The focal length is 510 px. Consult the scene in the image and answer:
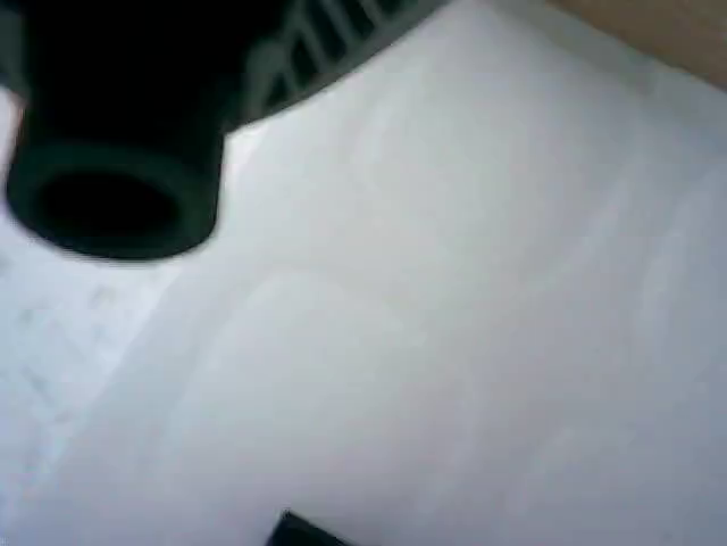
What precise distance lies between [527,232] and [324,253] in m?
0.095

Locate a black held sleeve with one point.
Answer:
(115,183)

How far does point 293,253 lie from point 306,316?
30 millimetres

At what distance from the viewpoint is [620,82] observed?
9.10 inches

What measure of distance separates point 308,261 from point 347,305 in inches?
1.07

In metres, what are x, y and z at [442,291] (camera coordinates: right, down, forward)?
(0.031, 0.009, 0.240)

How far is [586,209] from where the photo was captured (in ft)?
0.782

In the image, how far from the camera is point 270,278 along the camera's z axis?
0.233 m

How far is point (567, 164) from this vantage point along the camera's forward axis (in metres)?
0.236

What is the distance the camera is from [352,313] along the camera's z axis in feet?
0.780

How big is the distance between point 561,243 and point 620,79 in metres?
0.077

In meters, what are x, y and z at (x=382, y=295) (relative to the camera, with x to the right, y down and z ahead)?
(0.003, 0.010, 0.238)

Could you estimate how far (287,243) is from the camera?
232 millimetres

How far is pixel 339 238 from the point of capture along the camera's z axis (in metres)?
0.235

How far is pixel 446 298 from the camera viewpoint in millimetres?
241
